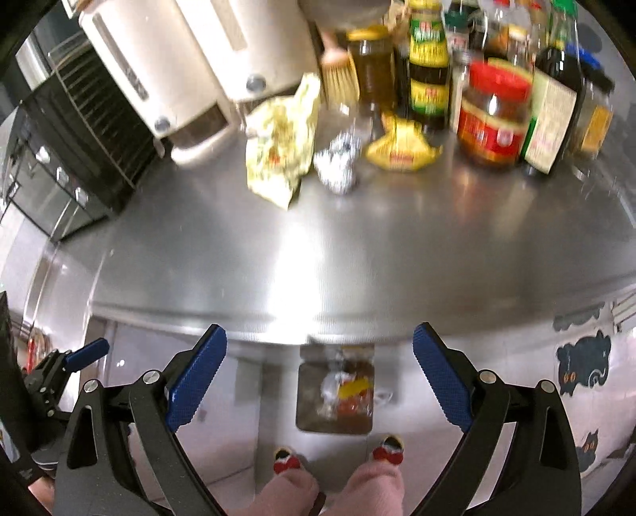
camera-to-surface at (364, 453) minus camera-to-yellow packet at pixel (401, 148) (cm)?
47.5 centimeters

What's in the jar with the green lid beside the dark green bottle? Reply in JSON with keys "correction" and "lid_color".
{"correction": "The jar beside the dark green bottle has a red lid, not a green one; its contents look reddish-brown.", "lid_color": "red"}

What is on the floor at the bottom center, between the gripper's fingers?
It's a pair of feet in red patterned socks, with pink trouser legs.

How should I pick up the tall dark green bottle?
Grip its body firmly, keep it upright.

